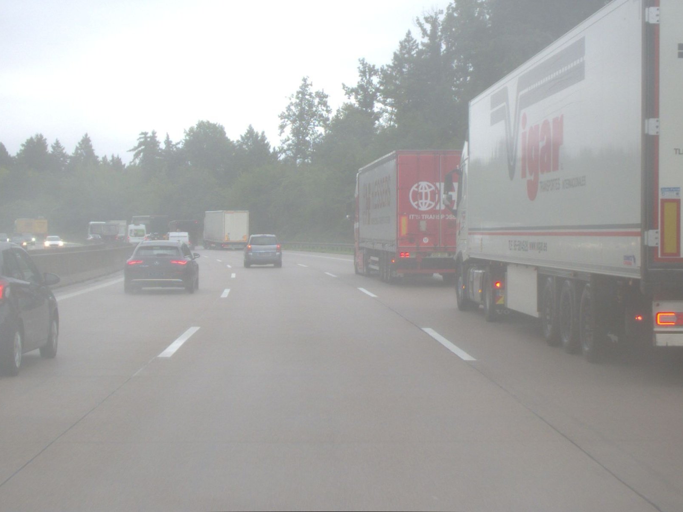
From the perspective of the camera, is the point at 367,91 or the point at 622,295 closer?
the point at 622,295

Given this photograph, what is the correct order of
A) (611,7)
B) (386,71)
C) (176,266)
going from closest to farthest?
(611,7) → (176,266) → (386,71)

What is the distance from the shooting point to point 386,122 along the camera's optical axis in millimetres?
41158

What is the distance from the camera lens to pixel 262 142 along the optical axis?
41189 millimetres

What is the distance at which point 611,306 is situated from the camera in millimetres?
13587

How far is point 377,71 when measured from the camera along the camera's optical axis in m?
41.1

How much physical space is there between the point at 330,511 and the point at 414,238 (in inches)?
1303

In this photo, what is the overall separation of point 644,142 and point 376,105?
2791 cm

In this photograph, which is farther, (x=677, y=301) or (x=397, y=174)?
(x=397, y=174)

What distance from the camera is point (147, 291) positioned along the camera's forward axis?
119 feet

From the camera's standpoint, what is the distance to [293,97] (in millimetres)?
41217

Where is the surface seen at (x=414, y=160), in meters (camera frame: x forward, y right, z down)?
(41.20, 2.05, -2.67)

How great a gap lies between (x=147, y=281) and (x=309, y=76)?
8407mm

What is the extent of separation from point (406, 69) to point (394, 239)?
765 cm

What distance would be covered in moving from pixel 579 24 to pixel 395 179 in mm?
27815

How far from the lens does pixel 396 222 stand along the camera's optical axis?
41368mm

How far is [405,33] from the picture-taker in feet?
134

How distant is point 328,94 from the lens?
135 ft

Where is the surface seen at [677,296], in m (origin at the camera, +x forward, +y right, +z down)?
(13.55, 3.10, 0.37)

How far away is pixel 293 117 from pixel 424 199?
436 cm

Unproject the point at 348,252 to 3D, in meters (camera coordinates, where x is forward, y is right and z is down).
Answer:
(41.37, 0.18, -0.09)

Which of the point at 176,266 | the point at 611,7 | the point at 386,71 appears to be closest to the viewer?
the point at 611,7

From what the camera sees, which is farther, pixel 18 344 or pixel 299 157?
pixel 299 157
